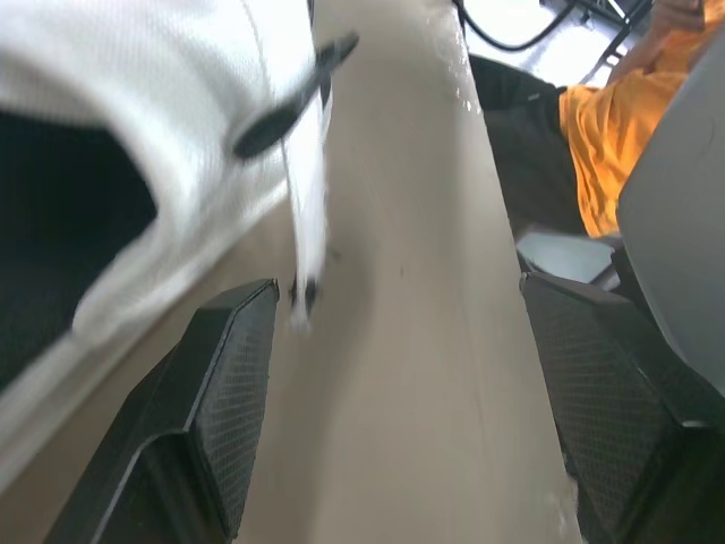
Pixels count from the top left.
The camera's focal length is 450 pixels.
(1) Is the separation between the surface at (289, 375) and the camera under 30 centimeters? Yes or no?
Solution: Yes
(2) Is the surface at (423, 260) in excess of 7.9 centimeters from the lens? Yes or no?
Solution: Yes
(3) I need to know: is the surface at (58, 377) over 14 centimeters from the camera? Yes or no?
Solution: No
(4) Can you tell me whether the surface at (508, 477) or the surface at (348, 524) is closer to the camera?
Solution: surface at (348, 524)
